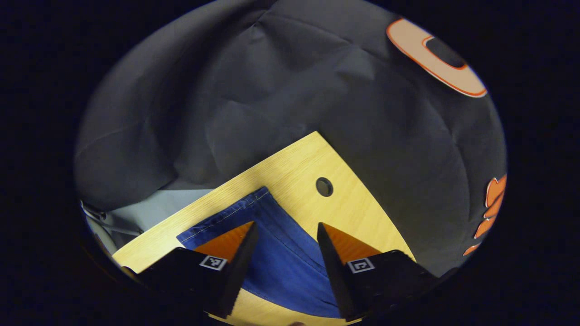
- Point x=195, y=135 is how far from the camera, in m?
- about 0.498 m
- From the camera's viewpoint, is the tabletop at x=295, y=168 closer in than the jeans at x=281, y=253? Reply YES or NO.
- NO
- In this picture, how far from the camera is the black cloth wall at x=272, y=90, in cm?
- about 37.5 cm
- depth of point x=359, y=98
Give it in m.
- about 0.281 m
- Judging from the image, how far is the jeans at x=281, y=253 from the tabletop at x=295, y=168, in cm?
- about 24.3 cm
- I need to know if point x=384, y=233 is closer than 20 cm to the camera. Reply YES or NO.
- NO
